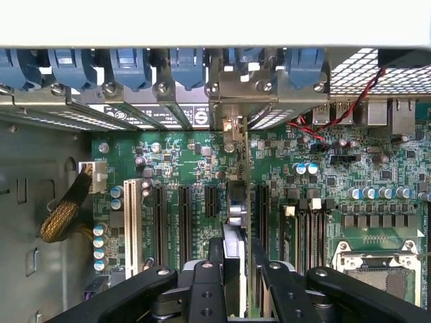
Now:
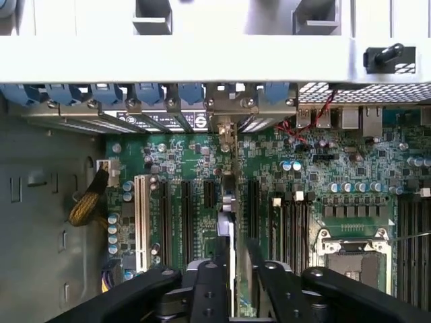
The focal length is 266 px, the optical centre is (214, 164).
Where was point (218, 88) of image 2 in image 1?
[225, 69]
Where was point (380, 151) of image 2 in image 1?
[408, 151]
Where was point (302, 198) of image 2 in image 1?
[319, 207]
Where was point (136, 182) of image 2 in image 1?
[126, 188]
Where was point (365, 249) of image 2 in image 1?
[390, 264]
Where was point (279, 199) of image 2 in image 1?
[292, 207]
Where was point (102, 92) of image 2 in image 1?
[67, 71]
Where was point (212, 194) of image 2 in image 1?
[214, 201]
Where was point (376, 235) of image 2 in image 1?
[403, 248]
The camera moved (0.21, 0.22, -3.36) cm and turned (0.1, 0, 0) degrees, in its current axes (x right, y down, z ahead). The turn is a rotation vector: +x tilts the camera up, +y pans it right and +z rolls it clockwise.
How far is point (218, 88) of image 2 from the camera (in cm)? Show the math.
Match in image 1: (225, 69)
Lens distortion: small
With the camera's turn undone = (225, 69) rotated by (-0.1, 0, 0) degrees = (225, 70)
Parallax in y = 70 - 88 = -18 px
Pixels from centre = 70 - 164 = -94 px
Depth = (focal length × move down - pixels from centre × move ahead) / parallax = (266 × 0.22 - (-94) × (-3.36)) / (-18) = (58.52 - 315.84) / (-18) = -257.32 / (-18) = 14.3 cm
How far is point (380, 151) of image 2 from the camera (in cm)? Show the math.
Match in image 1: (408, 151)
Lens distortion: small
With the camera's turn undone = (408, 151) rotated by (-0.1, 0, 0) degrees = (408, 151)
Parallax in x = 408 - 380 = 28 px
Pixels from centre = 408 - 214 = 194 px
Depth = (focal length × move right - pixels from centre × move ahead) / parallax = (266 × 0.21 - 194 × (-3.36)) / 28 = (55.86 - (-651.84)) / 28 = 707.7 / 28 = 25.3 cm
